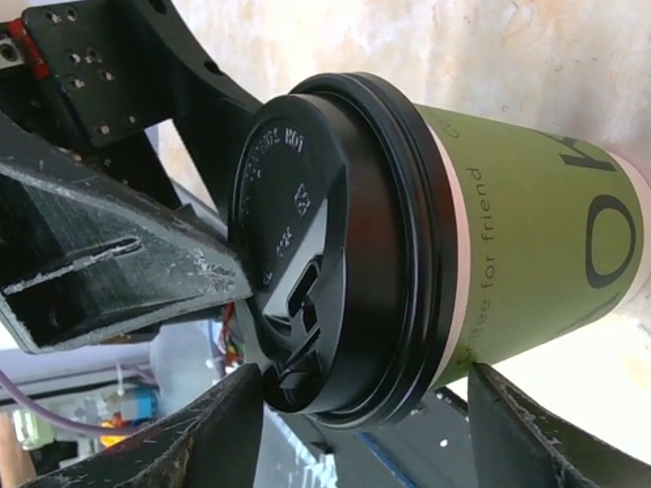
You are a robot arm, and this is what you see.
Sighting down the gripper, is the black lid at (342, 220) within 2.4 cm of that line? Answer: No
